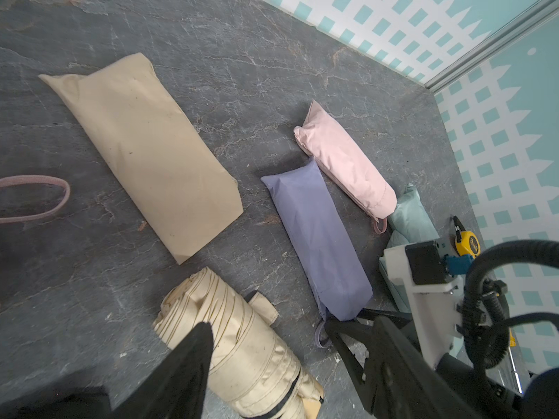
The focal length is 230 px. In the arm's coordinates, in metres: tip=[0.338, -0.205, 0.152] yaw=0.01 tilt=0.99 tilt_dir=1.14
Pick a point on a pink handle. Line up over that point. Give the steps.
Pink handle: pixel (24, 179)
Spot straight below the gripper: (217, 322)
Offset right in the image ≈ -0.132 m
Offset up in the image ≈ 0.084 m
Image right, in the arm's axes = (cos(yaw), sin(yaw)) = (cos(0.01), sin(0.01)) = (1.000, 0.010)
Image up, in the arm's axes = (-sin(yaw), cos(yaw)) = (-0.010, 1.000)
Move = offset right * image right + offset up * image up = -0.132 * (1.000, 0.010) + 0.084 * (-0.010, 1.000) = (-0.133, 0.083) m
Goal = tip + move = (0.338, -0.205) + (-0.133, 0.083) = (0.205, -0.122) m
Length of the move = sqrt((-0.133)^2 + 0.083^2) = 0.157 m
Lined up before moving (within 0.02 m)? 0.157 >= 0.02, so no
